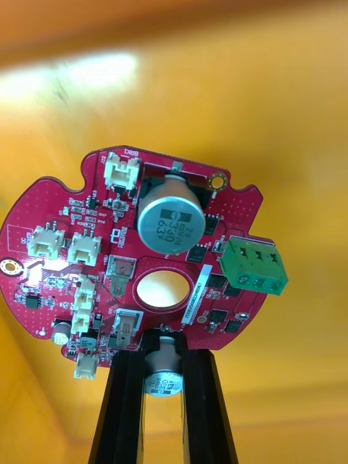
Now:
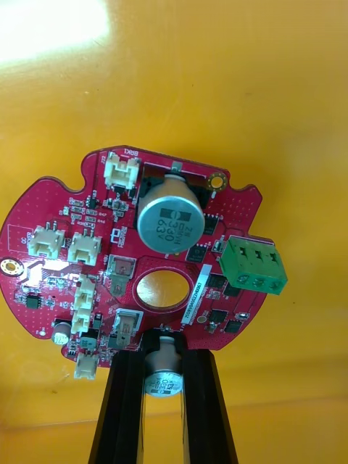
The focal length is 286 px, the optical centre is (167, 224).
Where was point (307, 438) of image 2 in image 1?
[345, 450]
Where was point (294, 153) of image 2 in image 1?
[331, 214]
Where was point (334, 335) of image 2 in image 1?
out of view
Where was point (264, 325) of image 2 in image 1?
[304, 348]
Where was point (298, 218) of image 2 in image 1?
[333, 263]
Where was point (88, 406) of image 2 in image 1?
[147, 419]
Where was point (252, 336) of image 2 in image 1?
[293, 358]
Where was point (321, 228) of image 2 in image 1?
out of view
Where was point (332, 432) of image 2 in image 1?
out of view
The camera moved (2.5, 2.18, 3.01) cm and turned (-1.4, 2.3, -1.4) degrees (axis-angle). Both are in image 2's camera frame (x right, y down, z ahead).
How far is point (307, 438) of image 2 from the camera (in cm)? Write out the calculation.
In image 1: (345, 450)
Lens distortion: small
Corrected for the turn = (345, 450) rotated by (1.4, -2.3, 1.4) degrees = (321, 438)
Parallax in x = 321 − 307 = 14 px
Pixels from centre = 321 − 167 = 154 px
Depth = (focal length × move right − pixels from centre × move ahead) ÷ parallax = (286 × 2.5 − 154 × 3.01) ÷ 14 = (715 − 463.54) ÷ 14 = 251.46 ÷ 14 = 18.0 cm
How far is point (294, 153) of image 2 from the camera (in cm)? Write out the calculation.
In image 1: (331, 214)
Lens distortion: small
Corrected for the turn = (331, 214) rotated by (1.4, -2.3, 1.4) degrees = (317, 211)
Parallax in y = 211 − 153 = 58 px
Pixels from centre = 211 − 224 = -13 px
Depth = (focal length × move down − pixels from centre × move ahead) ÷ parallax = (286 × 2.18 − (-13) × 3.01) ÷ 58 = (623.48 − (-39.13)) ÷ 58 = 662.61 ÷ 58 = 11.4 cm
